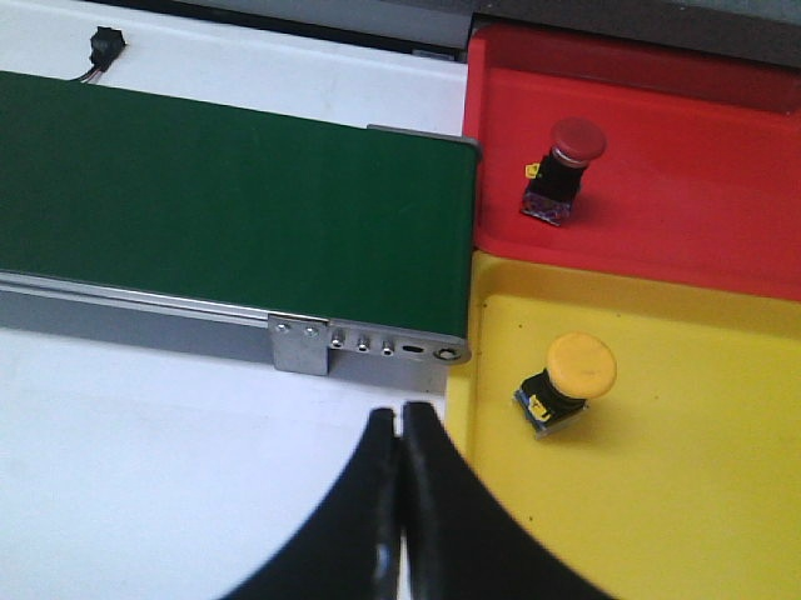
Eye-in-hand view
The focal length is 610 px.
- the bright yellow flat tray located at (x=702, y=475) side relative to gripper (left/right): right
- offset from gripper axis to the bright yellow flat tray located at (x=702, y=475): right: 18.2 centimetres / down: 17.1 centimetres
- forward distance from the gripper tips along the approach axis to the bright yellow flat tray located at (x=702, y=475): 21.8 centimetres
